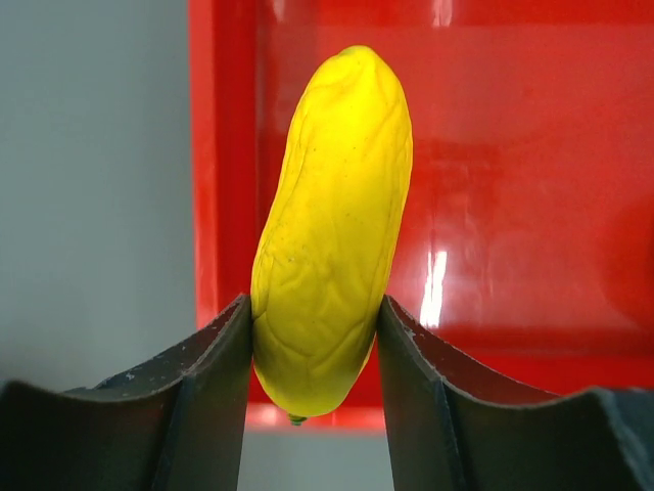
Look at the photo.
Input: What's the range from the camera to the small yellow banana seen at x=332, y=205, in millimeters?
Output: Roughly 118 mm from the viewpoint.
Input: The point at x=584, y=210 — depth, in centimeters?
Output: Close to 27.4 cm.
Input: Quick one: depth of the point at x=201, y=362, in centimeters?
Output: The depth is 8.4 cm.
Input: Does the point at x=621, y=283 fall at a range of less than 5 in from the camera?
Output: No
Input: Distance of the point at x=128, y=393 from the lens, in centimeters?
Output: Maybe 6.2 cm.
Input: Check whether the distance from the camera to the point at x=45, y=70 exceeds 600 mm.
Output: No
